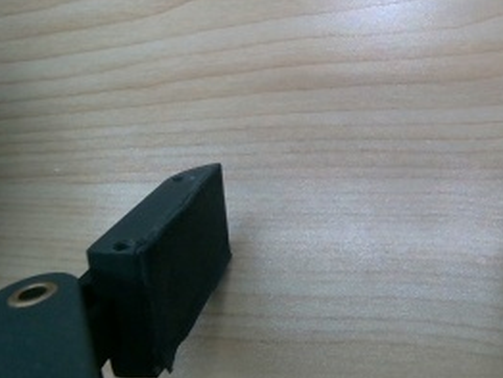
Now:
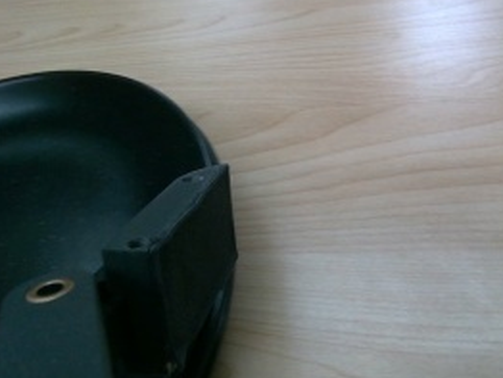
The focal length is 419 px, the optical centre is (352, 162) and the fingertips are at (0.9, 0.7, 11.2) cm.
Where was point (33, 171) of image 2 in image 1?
out of view
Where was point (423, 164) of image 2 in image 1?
[301, 55]
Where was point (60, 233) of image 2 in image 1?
out of view
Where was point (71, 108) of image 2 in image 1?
out of view
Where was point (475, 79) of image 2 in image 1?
out of view
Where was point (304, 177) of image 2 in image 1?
[118, 70]
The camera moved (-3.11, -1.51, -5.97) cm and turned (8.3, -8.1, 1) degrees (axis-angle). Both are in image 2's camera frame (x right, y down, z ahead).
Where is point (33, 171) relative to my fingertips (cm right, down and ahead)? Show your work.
Same point in image 1: out of view, so can't triangulate
Depth by eye ≈ 20.4 cm
Right of the camera ≈ -15.7 cm
Down from the camera ≈ 0.4 cm
Offset = (right, down, depth) − fingertips = (-15.7, 0.4, 20.4) − (0.9, 0.7, 11.2) = (-16.6, -0.3, 9.2) cm
If I closed now, would that point be between the fingertips? no
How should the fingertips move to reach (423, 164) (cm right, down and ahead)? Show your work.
Same point in image 1: (301, 55)
Lens distortion: small
Corrected for the turn = (301, 55) rotated by (-8.3, 8.1, -1) degrees = (360, 119)
Shift in x = 360 − 423 = -63 px
Pixels from centre = 360 − 352 = 8 px
Depth = (focal length × move right − pixels from centre × move ahead) ÷ shift = (419 × (-3.11) − 8 × (-5.97)) ÷ (-63) = (-1303.09 − (-47.76)) ÷ (-63) = -1255.33 ÷ (-63) = 19.9 cm
Right of the camera = (x − centre x) × depth ÷ focal length = (423 − 352) × 19.9 ÷ 419 = 3.4 cm
Down from the camera = (y − centre y) × depth ÷ focal length = (164 − 162) × 19.9 ÷ 419 = 0.1 cm
Offset = (right, down, depth) − fingertips = (3.4, 0.1, 19.9) − (0.9, 0.7, 11.2) = (2.5, -0.6, 8.7) cm
If I closed now, would that point be between the fingertips? no
